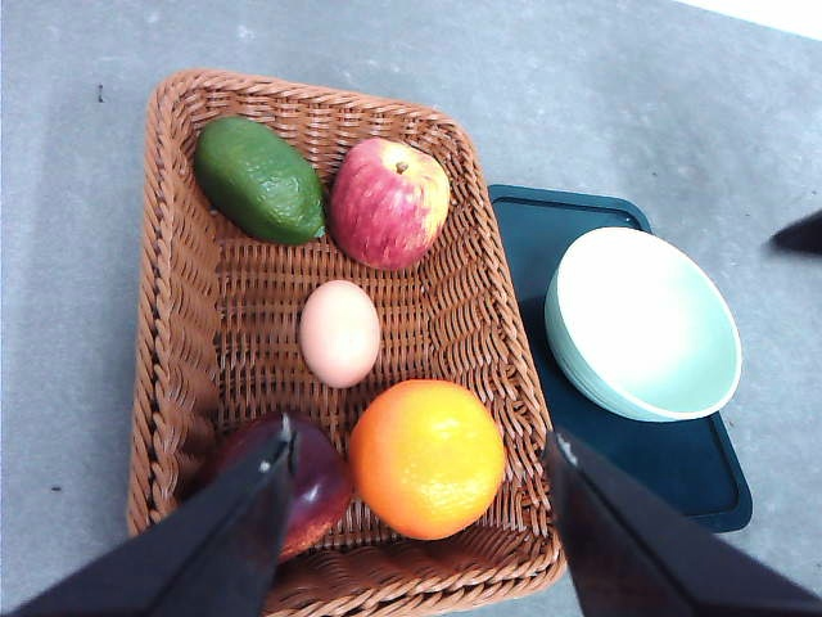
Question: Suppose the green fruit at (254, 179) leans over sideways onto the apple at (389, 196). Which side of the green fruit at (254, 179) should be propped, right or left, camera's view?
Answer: Right.

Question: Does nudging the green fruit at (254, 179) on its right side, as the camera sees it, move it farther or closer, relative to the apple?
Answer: Farther.

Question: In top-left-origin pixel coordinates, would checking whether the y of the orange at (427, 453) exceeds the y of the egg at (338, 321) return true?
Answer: Yes.

